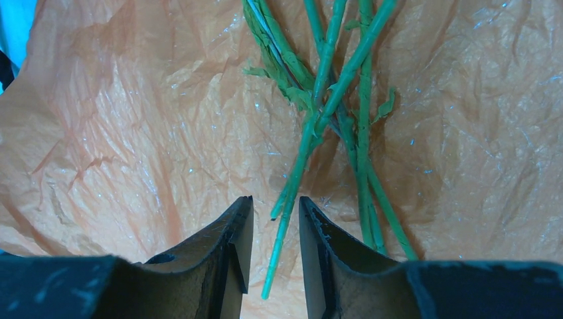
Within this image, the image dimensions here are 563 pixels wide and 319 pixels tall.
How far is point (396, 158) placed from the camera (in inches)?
4.86

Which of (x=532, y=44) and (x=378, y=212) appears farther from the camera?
(x=378, y=212)

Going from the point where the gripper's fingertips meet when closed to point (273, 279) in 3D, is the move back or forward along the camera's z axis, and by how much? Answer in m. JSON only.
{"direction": "forward", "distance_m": 0.034}

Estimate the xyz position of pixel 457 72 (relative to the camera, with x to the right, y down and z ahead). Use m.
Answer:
(0.062, -0.032, 0.101)

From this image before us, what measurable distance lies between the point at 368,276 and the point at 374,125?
91 mm

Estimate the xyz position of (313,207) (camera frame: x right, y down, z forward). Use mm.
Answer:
(13, 19, 120)

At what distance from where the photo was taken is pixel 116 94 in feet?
0.659

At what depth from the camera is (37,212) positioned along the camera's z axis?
266mm

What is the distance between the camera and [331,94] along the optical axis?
4.68 inches

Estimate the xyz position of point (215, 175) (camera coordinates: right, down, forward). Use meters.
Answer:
(-0.042, 0.009, 0.182)

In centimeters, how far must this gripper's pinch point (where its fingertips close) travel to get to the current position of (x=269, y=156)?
2.5

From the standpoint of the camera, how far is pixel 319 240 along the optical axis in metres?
0.087

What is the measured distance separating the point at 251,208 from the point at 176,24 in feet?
0.368

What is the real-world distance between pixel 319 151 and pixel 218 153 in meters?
0.065

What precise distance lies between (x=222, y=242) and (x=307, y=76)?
81 mm

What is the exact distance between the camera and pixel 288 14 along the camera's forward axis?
12.7 cm

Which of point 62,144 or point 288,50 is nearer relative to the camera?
point 288,50

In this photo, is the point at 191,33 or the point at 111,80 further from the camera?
the point at 111,80

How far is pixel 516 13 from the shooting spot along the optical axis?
8.7cm

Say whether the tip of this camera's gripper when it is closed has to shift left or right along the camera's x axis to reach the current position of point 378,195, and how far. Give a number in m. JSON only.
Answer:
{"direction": "right", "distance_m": 0.048}

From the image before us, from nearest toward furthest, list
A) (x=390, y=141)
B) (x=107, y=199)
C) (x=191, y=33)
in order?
(x=390, y=141)
(x=191, y=33)
(x=107, y=199)

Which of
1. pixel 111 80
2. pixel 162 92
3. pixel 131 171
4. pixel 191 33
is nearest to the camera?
pixel 191 33

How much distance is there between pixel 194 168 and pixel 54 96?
15.9cm

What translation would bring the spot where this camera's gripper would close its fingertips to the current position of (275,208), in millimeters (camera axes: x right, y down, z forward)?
(0, 7, 18)

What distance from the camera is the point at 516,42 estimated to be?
0.089 metres

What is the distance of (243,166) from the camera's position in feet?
0.552

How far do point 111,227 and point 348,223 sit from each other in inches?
8.69
